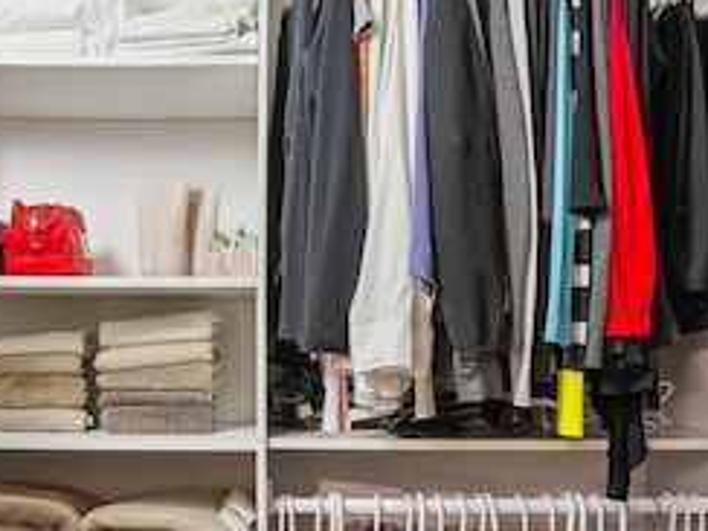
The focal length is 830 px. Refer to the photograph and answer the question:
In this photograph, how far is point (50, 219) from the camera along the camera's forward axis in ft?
5.06

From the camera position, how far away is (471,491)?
180cm

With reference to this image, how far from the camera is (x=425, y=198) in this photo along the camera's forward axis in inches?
51.0

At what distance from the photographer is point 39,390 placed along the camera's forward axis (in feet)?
4.90

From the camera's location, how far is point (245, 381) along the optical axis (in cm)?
178

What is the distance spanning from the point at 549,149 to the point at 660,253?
0.26 meters

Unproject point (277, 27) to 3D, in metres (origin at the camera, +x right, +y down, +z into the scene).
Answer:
(-0.16, -0.47, 1.72)

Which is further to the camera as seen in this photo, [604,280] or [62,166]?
[62,166]

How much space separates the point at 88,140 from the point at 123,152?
0.08m

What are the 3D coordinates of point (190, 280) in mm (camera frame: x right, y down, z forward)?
(-292, 29, 1437)

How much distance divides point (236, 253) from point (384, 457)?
1.88 ft

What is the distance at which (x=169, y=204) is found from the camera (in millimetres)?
1544

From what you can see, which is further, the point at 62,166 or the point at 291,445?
the point at 62,166

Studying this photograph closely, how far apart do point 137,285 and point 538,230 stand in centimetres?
67

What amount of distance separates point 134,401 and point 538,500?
772 mm

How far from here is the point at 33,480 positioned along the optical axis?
5.59 ft

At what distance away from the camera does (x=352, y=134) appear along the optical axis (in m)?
1.34

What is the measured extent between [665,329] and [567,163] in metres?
0.31

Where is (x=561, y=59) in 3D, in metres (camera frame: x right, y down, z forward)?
(0.31, -0.31, 1.40)

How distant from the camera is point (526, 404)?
1.33m

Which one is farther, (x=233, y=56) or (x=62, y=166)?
(x=62, y=166)
